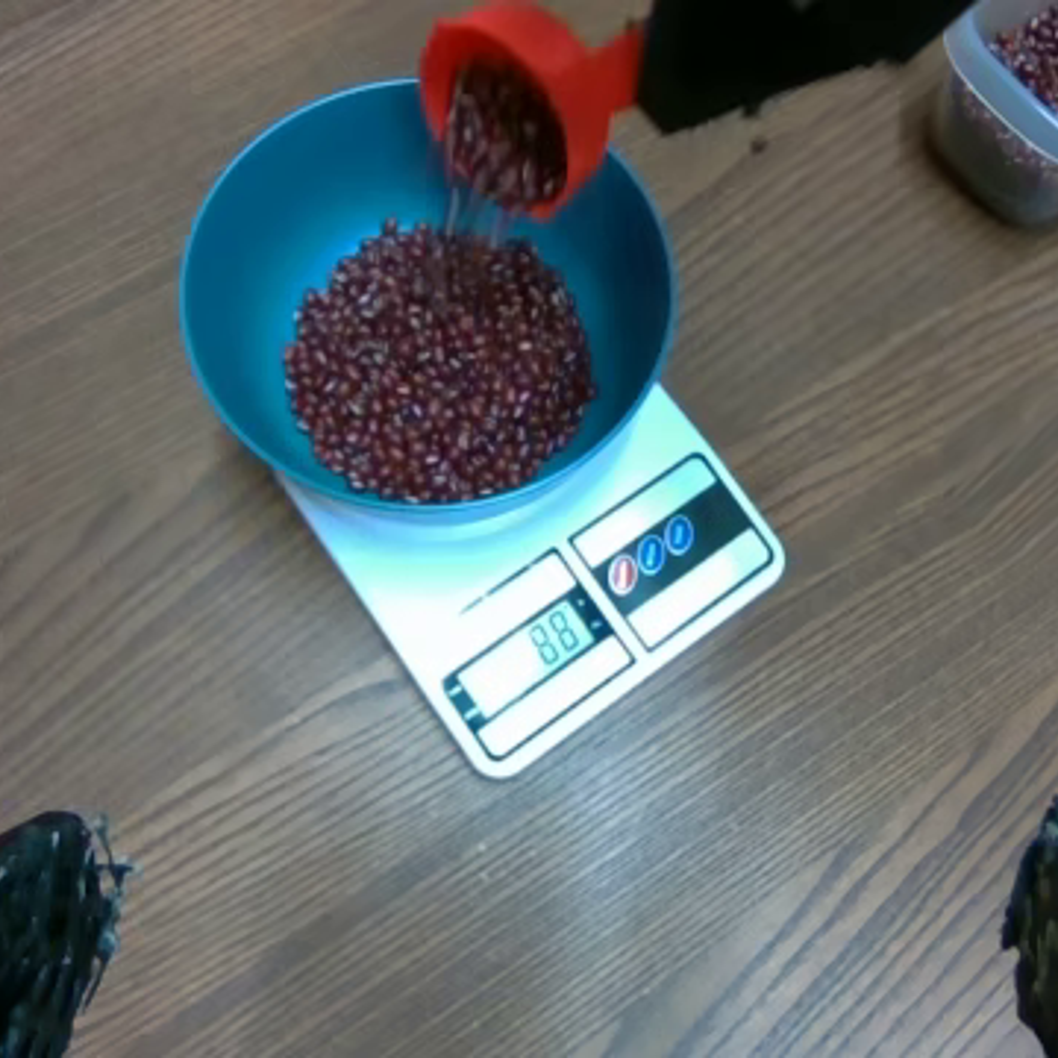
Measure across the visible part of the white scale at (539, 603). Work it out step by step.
Physical size ≈ 15.1 cm
Edge pixels: (388, 638), (692, 427)
Apparent size = √((692 - 388)² + (638 - 427)²) = 370 px
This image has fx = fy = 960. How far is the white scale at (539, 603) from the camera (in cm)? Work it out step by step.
Distance = focal length · physical size / apparent size = 960 · 15.1 / 370 = 39.2 cm
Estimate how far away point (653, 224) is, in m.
0.335
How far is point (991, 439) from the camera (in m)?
0.433
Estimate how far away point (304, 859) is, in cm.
35.9
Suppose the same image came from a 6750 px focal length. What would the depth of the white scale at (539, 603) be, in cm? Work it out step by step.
Distance = focal length · physical size / apparent size = 6750 · 15.1 / 370 = 275.5 cm
